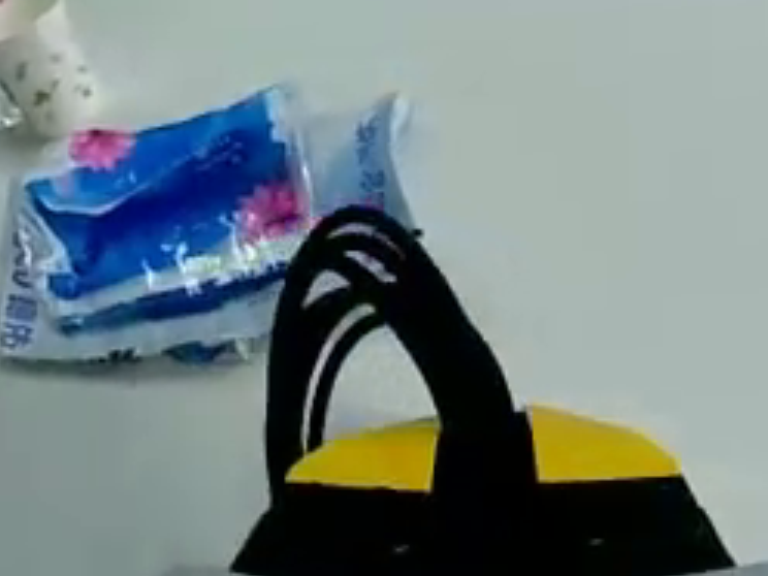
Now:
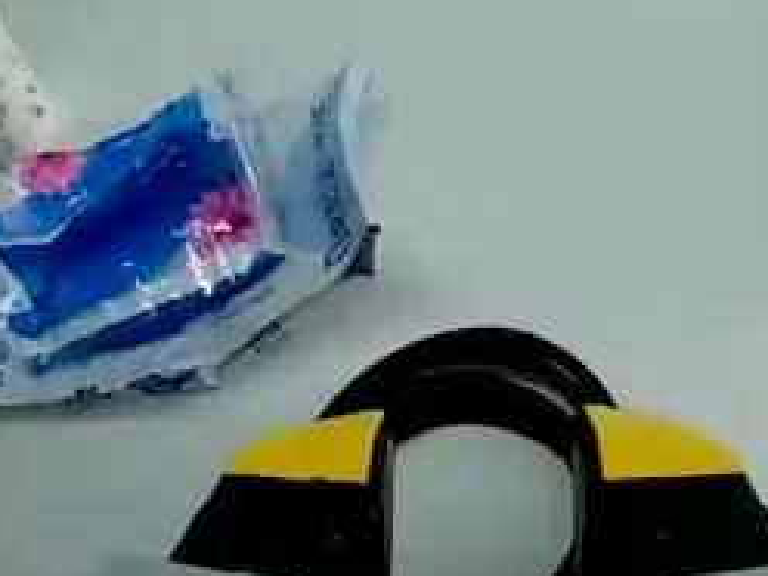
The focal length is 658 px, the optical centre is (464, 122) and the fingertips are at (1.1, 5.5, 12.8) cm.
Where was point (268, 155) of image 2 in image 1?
[312, 160]
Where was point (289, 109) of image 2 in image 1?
[335, 123]
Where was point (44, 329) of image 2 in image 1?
[82, 293]
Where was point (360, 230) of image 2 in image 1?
[409, 232]
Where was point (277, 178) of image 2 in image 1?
[320, 181]
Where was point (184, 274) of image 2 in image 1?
[229, 257]
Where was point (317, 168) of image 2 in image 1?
[362, 177]
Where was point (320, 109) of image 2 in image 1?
[367, 127]
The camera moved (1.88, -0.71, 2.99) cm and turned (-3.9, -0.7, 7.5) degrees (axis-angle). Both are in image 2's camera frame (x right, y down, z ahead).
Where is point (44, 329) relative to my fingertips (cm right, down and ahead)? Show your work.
In image 1: (82, 293)
Lens distortion: too large to triangulate
Depth by eye: about 21.1 cm
Right of the camera: about -16.5 cm
Down from the camera: about 8.2 cm
From the fingertips = (right, down, depth) - fingertips = (-16.5, 8.2, 21.1) - (1.1, 5.5, 12.8) = (-17.6, 2.7, 8.3) cm
Between the fingers? no
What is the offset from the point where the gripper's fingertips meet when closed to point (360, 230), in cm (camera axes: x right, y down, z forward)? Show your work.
In image 1: (409, 232)
Lens distortion: small
With the camera's turn undone = (409, 232) rotated by (3.9, 0.7, -7.5) degrees = (429, 192)
Shift in x = 429 - 360 = 69 px
Pixels from centre = 429 - 464 = -35 px
Depth = (focal length * move right - pixels from centre * move ahead) / shift = (658 * 1.88 - (-35) * 2.99) / 69 = (1237.04 - (-104.65)) / 69 = 1341.69 / 69 = 19.4 cm
Right of the camera = (x - centre x) * depth / focal length = (360 - 464) * 19.4 / 658 = -3.1 cm
Down from the camera = (y - centre y) * depth / focal length = (230 - 122) * 19.4 / 658 = 3.2 cm
From the fingertips = (right, down, depth) - fingertips = (-3.1, 3.2, 19.4) - (1.1, 5.5, 12.8) = (-4.2, -2.3, 6.6) cm
Between the fingers? no
